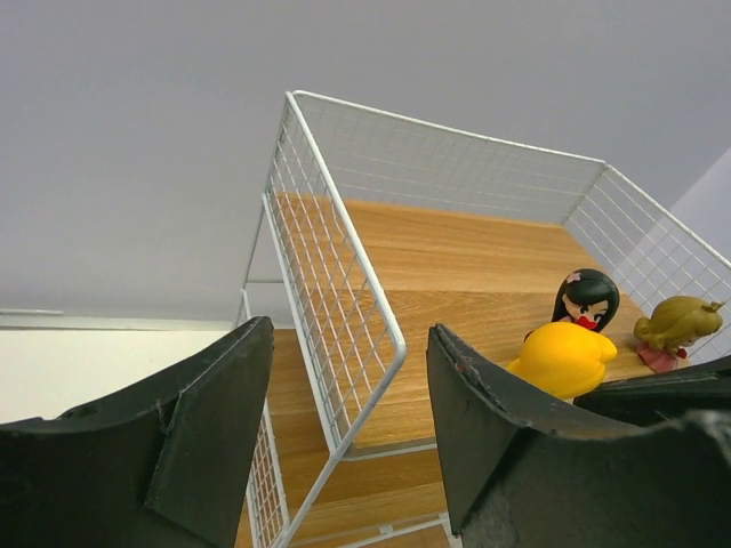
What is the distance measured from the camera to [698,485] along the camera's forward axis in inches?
1.29

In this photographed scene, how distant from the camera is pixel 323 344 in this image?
221mm

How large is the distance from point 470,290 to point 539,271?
0.288 feet

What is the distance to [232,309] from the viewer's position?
0.712 meters

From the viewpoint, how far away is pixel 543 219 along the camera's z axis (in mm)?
427

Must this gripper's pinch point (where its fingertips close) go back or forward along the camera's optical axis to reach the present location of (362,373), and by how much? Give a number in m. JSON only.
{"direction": "forward", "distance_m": 0.067}

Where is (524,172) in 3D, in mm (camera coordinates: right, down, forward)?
(136, -89, 375)

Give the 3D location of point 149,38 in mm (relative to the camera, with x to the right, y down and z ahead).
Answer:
(-198, -223, 412)

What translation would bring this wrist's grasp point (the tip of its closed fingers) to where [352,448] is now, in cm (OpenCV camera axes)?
(0.0, 5.5, 4.3)

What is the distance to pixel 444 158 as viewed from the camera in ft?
1.112

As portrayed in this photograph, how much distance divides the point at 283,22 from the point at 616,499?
484 mm

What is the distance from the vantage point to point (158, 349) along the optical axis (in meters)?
0.652

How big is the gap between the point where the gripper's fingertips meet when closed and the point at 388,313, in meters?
0.017

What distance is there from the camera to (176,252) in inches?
23.84

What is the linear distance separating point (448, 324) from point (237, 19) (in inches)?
13.93

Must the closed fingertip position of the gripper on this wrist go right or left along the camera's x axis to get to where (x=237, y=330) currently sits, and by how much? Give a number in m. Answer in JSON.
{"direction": "left", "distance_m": 0.032}

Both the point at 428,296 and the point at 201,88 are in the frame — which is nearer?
the point at 428,296

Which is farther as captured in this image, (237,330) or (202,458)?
(237,330)

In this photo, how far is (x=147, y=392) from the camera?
8.5 cm

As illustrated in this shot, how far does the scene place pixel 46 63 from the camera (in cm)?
40.5

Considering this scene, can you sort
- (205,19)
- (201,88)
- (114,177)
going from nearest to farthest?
(205,19) < (201,88) < (114,177)

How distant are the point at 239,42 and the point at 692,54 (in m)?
0.582

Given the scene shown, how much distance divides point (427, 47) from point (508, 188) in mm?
212

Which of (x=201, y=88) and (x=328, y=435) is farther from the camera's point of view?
(x=201, y=88)

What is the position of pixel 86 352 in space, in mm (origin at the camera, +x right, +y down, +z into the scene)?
(-380, 101, 611)

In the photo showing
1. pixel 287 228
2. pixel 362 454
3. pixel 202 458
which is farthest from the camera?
pixel 287 228

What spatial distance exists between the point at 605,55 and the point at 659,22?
0.069 metres
